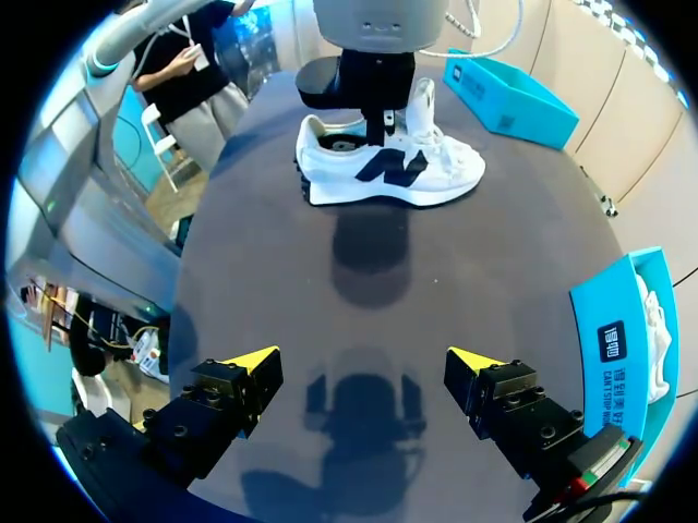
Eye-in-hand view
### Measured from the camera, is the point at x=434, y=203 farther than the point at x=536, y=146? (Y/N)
N

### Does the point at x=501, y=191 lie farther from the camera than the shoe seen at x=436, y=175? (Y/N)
Y

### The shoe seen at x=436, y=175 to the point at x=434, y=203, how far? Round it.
4 cm

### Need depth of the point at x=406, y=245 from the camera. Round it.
30 cm

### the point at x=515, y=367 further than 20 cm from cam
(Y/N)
N

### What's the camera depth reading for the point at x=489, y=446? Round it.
19 cm

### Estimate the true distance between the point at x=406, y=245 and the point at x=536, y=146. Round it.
52 cm

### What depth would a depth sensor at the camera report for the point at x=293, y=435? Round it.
21 cm

